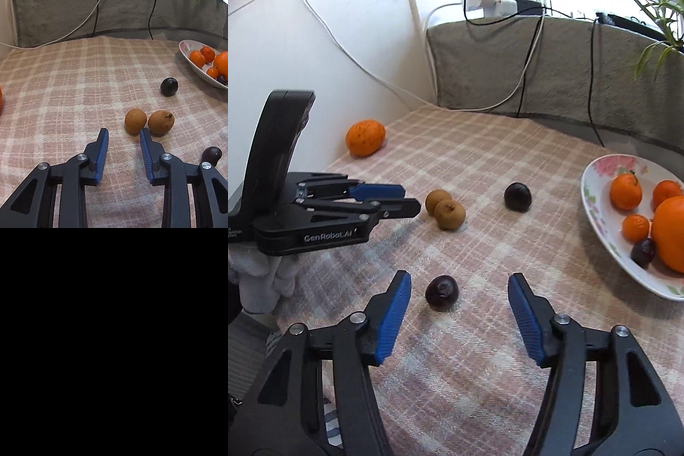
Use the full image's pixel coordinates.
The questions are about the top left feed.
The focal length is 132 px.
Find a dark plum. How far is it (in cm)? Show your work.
Position in the image: (169, 86)
Endpoints: (169, 77), (169, 97)
Span in the image = 97 - 77 = 20 px
Physical span: about 2.9 cm
Depth = focal length * physical span / span in the image = 132 * 2.9 / 20 = 19.1 cm
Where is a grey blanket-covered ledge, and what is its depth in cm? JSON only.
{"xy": [127, 2], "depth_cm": 25.7}
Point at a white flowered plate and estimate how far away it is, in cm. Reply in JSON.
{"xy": [189, 45], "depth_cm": 27.4}
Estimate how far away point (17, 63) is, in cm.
20.5
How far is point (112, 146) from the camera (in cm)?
12.8
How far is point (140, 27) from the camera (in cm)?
31.4
